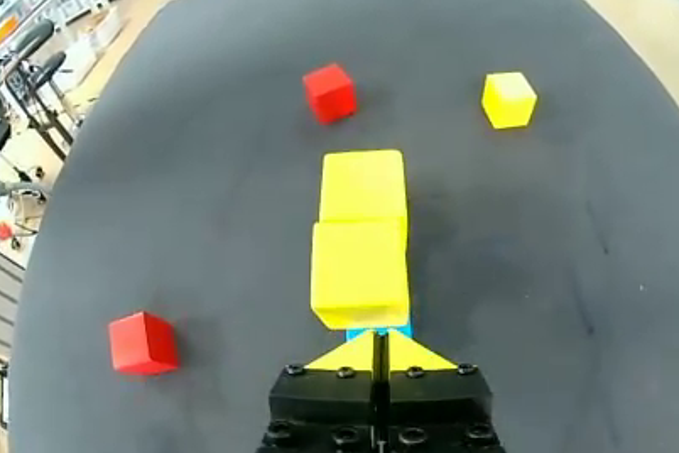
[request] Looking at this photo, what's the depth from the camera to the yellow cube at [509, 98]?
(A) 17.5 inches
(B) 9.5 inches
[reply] B
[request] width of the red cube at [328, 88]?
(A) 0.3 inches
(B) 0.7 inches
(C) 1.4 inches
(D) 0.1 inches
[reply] C
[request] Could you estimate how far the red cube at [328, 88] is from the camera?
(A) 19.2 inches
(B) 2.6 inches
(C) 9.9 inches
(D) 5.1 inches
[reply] C
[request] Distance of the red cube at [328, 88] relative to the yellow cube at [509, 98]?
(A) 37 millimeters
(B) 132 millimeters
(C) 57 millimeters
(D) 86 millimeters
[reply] B
